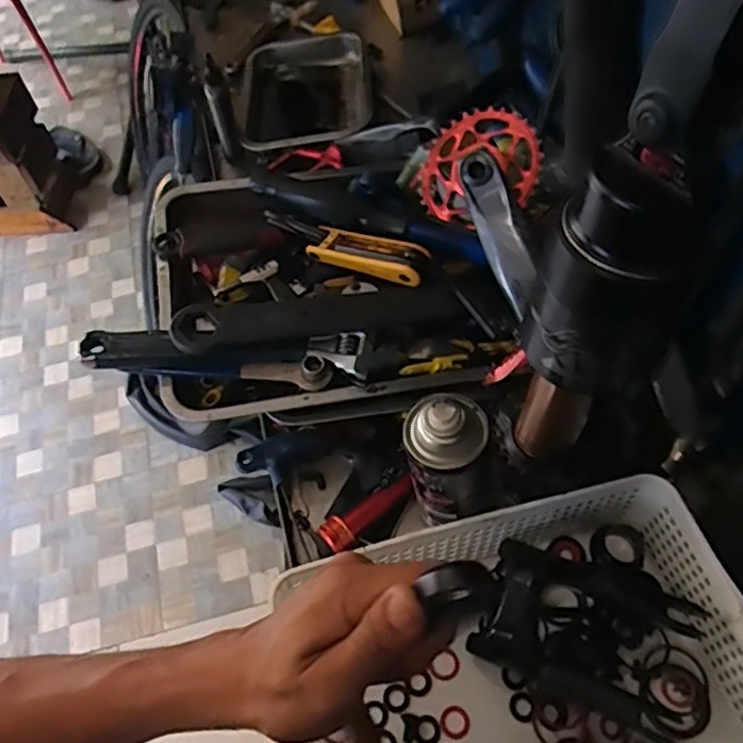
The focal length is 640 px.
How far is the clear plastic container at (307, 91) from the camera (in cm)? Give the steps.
Edges: (240, 91), (372, 91)
True size ≈ 20.2 cm
Size in the image = 372 - 240 = 132 px
Distance from the camera = focal length * true size / size in the image = 640 * 20.2 / 132 = 97.9 cm
